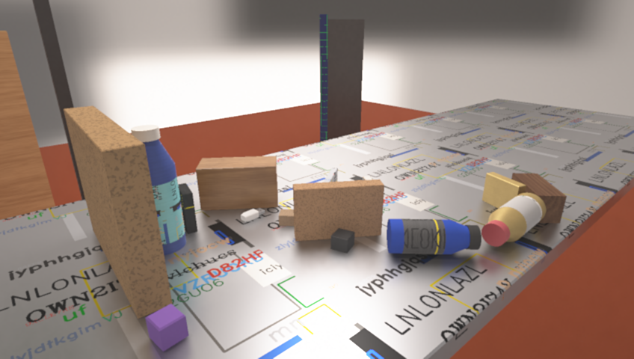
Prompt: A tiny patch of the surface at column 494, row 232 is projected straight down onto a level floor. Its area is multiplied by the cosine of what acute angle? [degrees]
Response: 90 degrees.

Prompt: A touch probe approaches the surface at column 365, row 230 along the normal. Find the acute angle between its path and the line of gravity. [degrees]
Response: 90 degrees.

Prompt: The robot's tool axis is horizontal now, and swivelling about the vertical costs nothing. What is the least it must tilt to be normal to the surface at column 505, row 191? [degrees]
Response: 0 degrees.

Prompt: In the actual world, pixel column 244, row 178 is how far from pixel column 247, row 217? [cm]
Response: 6.2 cm.

